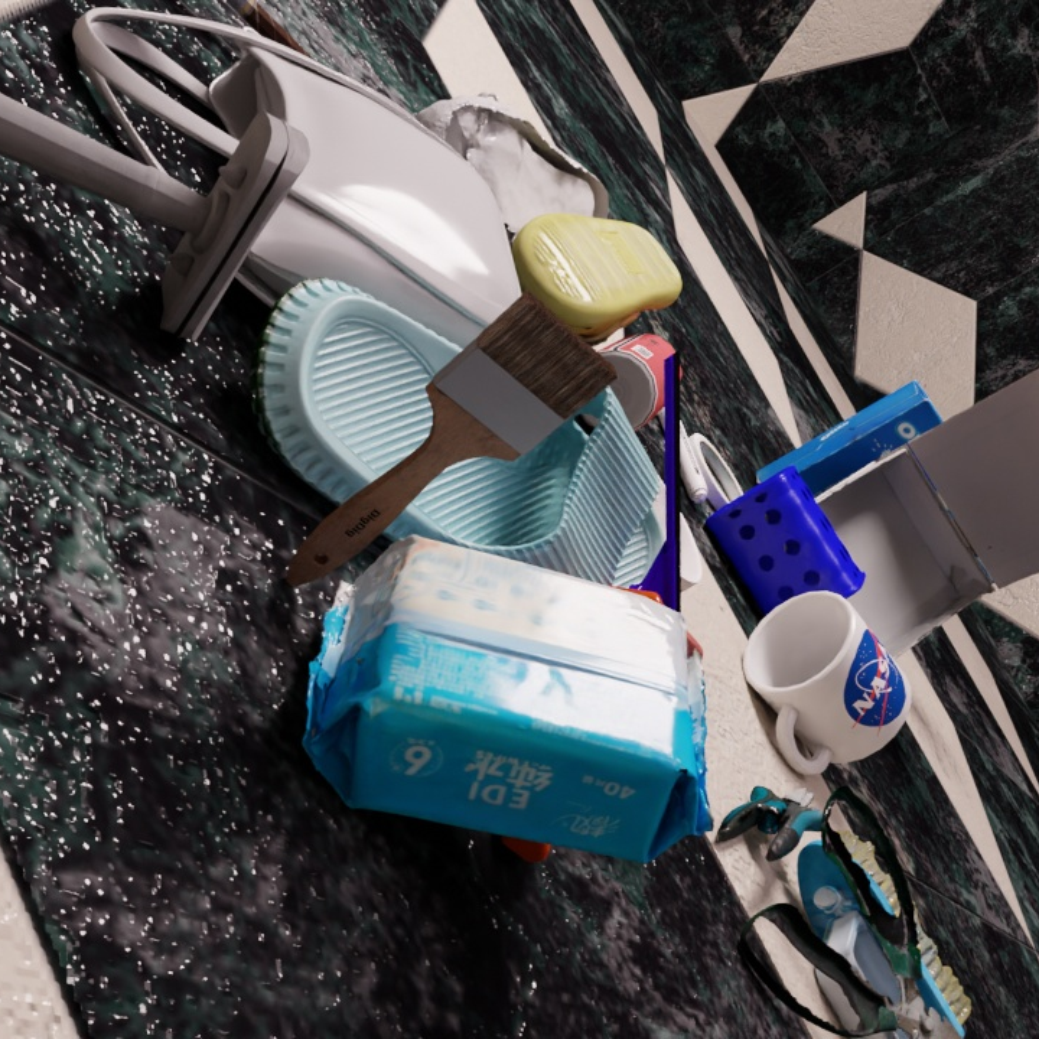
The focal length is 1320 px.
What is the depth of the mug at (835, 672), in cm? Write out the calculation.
Edges: (788, 599), (862, 759)
Actual size across the line of sight ≈ 12.8 cm
Apparent size = √((862 - 788)² + (759 - 599)²) = 176 px
Depth = focal length · actual size / apparent size = 1320 · 12.8 / 176 = 96.0 cm
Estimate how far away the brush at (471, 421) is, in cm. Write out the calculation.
Edges: (291, 585), (573, 333)
Actual size across the line of sight ≈ 13.2 cm
Apparent size = √((573 - 291)² + (585 - 333)²) = 378 px
Depth = focal length · actual size / apparent size = 1320 · 13.2 / 378 = 46.1 cm
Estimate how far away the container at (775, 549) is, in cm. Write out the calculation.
Edges: (770, 476), (848, 597)
Actual size across the line of sight ≈ 12.0 cm
Apparent size = √((848 - 770)² + (597 - 476)²) = 144 px
Depth = focal length · actual size / apparent size = 1320 · 12.0 / 144 = 110.0 cm
